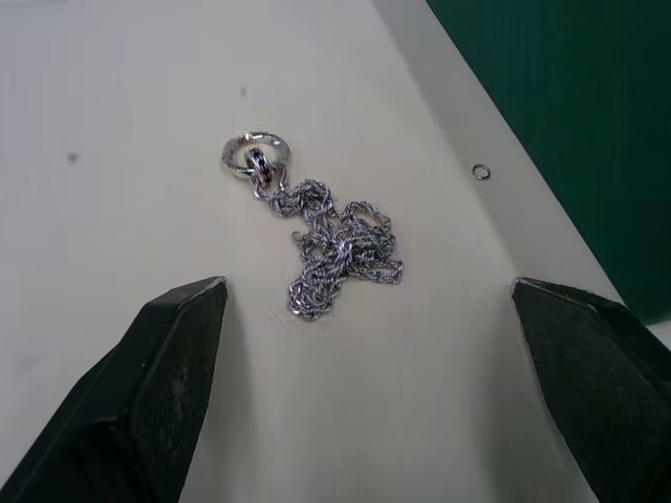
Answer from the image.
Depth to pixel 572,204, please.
106 millimeters.
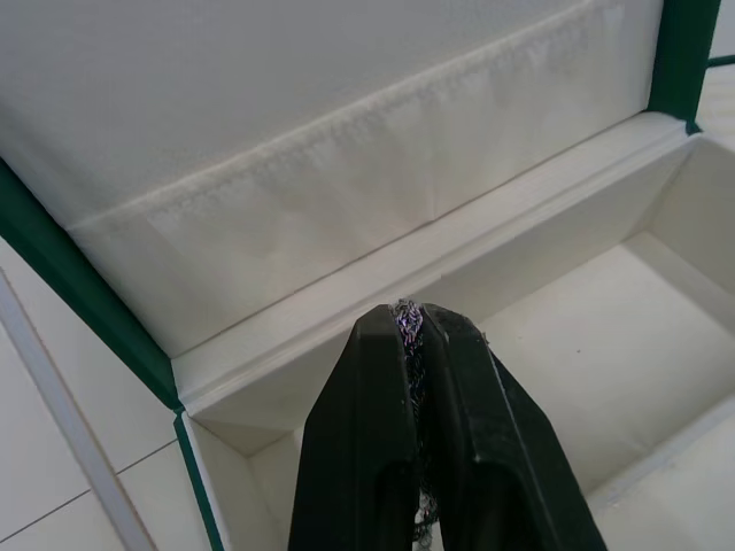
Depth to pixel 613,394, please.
169 millimeters.
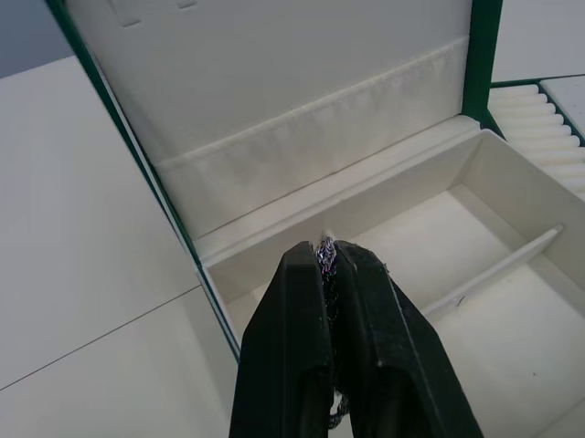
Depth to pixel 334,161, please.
226 millimeters.
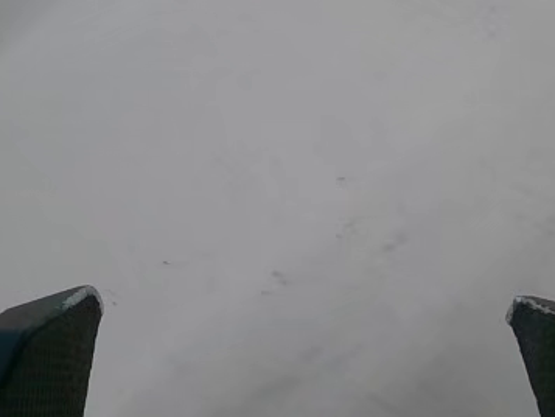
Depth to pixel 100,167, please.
209 millimeters.
